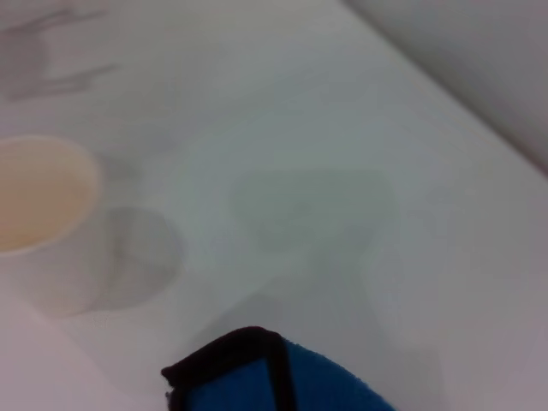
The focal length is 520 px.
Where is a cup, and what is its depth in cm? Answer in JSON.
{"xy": [37, 250], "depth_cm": 24.6}
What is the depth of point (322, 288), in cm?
32.1
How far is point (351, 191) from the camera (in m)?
0.365
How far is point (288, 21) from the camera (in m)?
0.474
